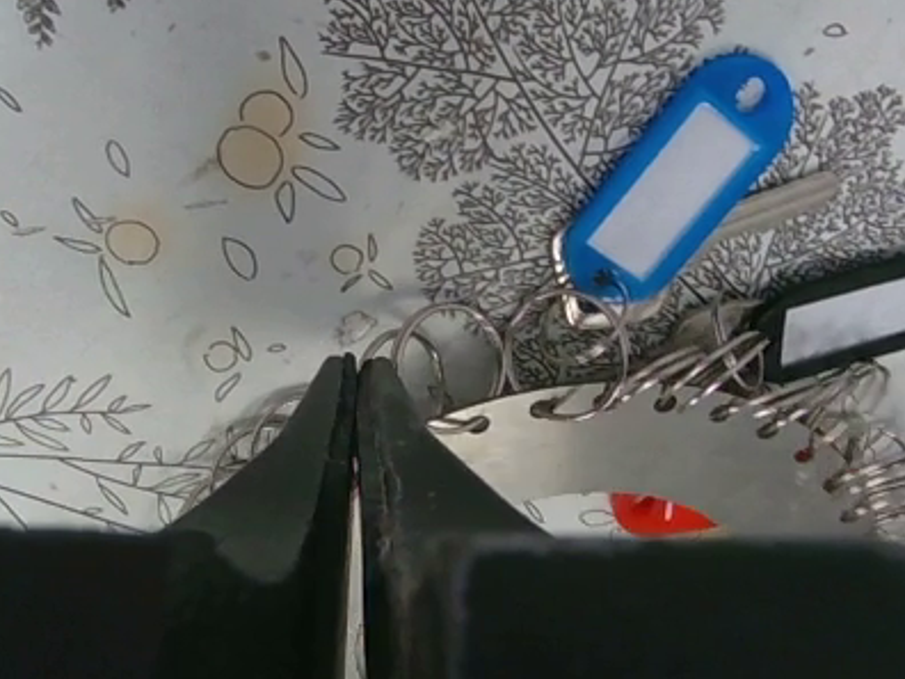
> If pixel rows were numbered from the bottom of the photo upward, which of the red-tagged key at (647, 517) or the blue-tagged key at (718, 133) would sit on a lower-numbered row?
the red-tagged key
> Which of the image's two halves, right or left, should you print if you want the red-tagged key at (647, 517) in the print?
right
